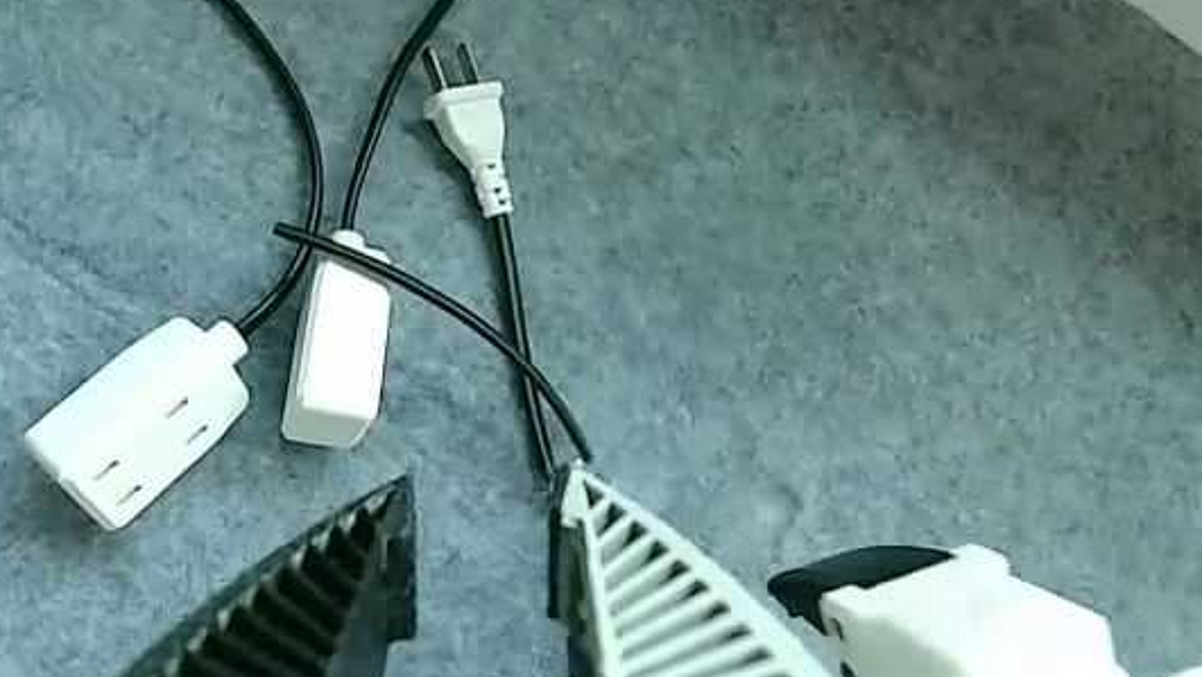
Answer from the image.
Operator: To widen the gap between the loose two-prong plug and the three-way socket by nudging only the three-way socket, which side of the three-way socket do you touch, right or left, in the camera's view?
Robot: Right.
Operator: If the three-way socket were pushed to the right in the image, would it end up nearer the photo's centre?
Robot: Yes.
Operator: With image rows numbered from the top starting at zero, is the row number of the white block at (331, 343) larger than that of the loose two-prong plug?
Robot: Yes.
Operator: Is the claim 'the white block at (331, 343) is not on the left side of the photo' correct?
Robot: No.
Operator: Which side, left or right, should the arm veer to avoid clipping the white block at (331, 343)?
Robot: Right.
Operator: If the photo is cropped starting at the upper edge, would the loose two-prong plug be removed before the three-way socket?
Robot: Yes.
